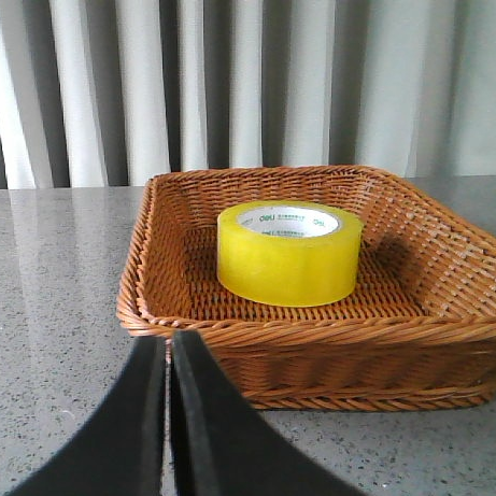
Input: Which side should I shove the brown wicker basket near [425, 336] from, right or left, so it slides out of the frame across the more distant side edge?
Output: right
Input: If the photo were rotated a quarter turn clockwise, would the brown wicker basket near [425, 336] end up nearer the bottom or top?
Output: bottom
